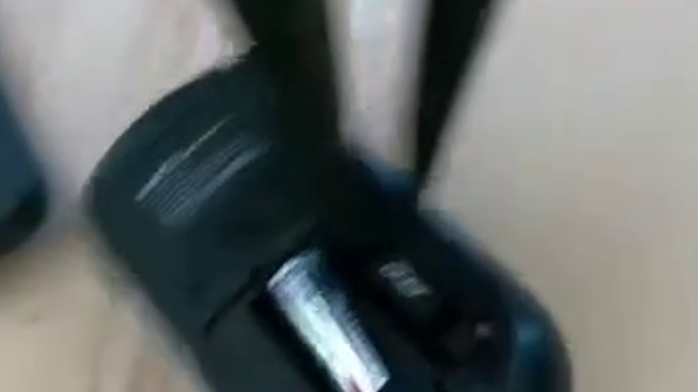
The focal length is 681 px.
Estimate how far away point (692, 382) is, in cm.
13.7
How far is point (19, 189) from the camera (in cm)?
16.0
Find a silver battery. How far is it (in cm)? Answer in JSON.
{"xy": [317, 328], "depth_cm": 12.1}
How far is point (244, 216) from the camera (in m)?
0.132
